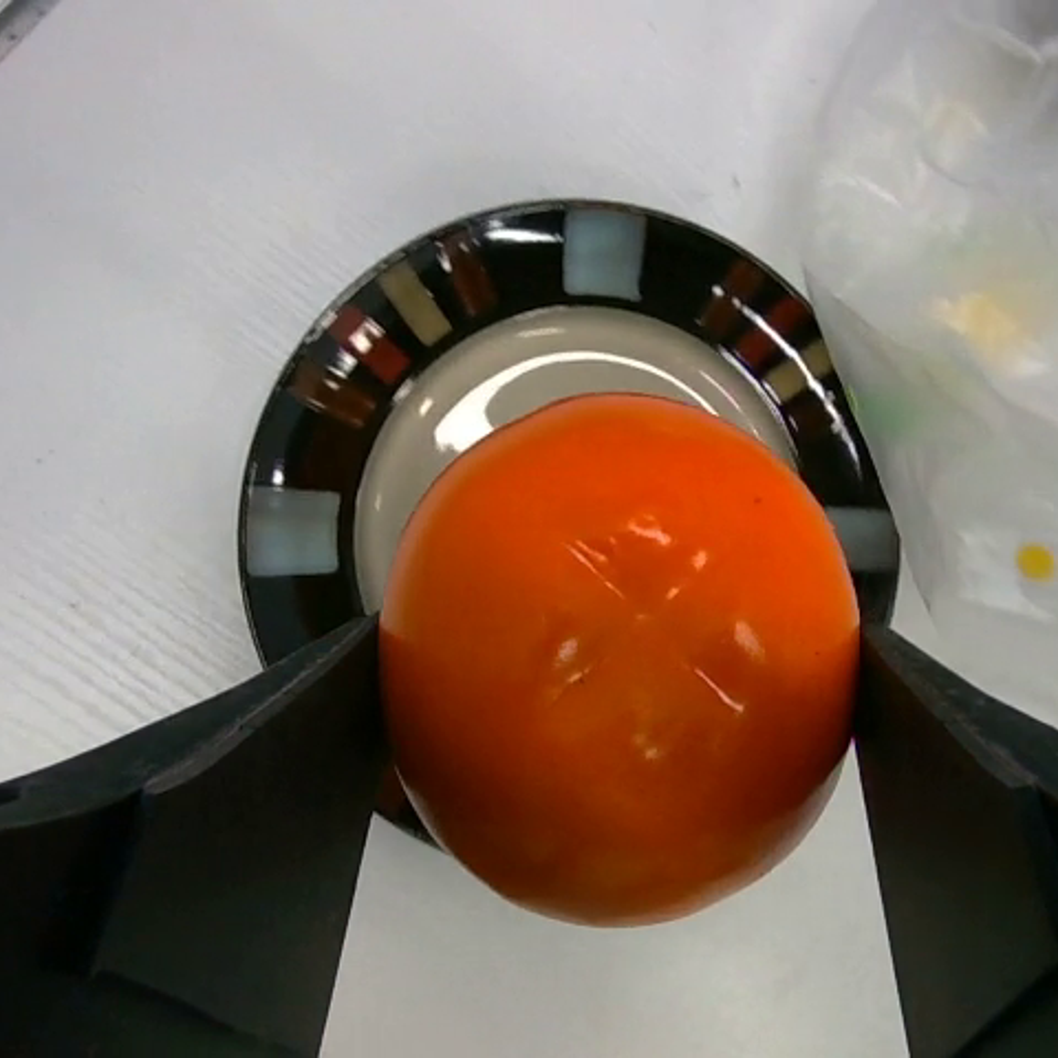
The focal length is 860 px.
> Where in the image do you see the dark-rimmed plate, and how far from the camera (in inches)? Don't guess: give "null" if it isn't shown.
(292, 541), 10.4 in
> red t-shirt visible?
nope
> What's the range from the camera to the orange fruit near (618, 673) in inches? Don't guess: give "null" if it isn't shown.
4.3
